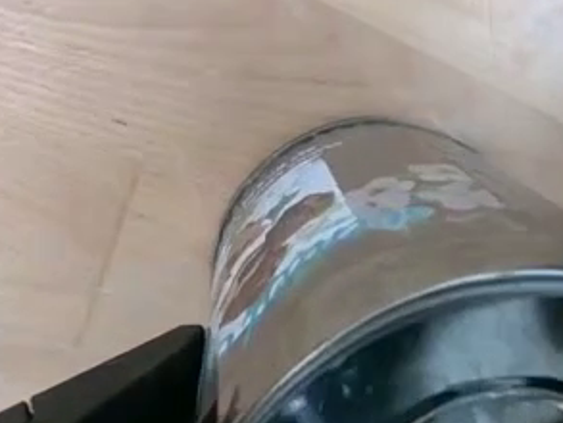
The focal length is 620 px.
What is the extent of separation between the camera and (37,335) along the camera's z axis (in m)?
0.157

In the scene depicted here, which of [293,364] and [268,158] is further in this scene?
[268,158]

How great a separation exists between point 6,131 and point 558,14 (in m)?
0.127

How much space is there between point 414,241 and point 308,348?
0.020 m

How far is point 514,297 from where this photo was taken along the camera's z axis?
2.64 inches

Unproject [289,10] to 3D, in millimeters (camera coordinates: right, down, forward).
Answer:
(2, -43, 139)

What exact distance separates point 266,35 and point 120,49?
3.1 centimetres

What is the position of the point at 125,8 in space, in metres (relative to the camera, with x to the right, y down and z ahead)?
(-0.031, -0.042, 0.136)

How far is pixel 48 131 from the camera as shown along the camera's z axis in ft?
0.469

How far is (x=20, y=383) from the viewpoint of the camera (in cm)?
16.1

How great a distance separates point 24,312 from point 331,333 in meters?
0.110

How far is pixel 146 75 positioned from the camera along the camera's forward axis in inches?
5.55

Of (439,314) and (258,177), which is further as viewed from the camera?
(258,177)

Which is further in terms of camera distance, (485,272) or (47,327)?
(47,327)

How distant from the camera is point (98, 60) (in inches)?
5.48

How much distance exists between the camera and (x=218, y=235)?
6.04 inches

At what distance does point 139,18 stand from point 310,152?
0.148 feet

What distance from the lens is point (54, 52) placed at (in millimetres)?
138

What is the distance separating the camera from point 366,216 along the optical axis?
0.090 m

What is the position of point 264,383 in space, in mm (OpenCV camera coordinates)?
(-2, 19, 69)

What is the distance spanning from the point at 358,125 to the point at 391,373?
0.083 m
